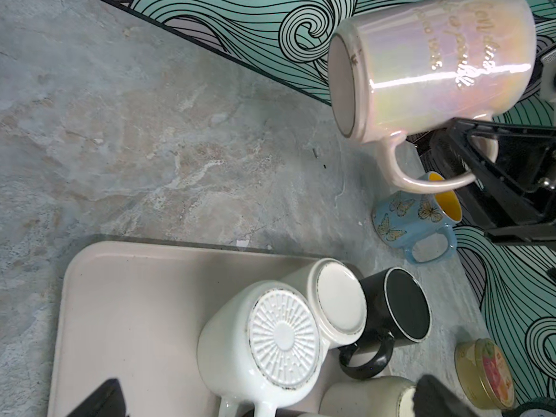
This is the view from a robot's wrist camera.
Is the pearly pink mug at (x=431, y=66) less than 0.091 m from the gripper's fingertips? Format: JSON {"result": false}
